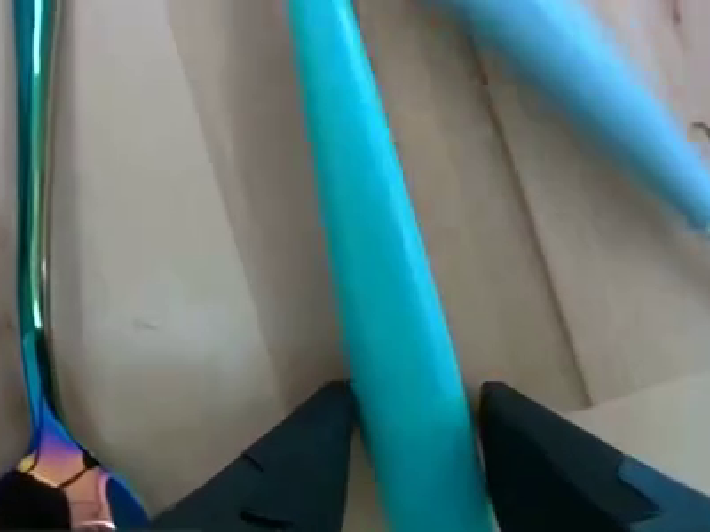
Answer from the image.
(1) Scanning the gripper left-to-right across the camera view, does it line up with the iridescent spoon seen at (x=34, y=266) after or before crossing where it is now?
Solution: before
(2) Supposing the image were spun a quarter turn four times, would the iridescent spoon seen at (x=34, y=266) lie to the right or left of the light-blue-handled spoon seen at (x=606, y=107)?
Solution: left
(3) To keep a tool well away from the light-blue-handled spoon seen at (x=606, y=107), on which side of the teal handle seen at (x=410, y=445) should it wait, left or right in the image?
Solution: left
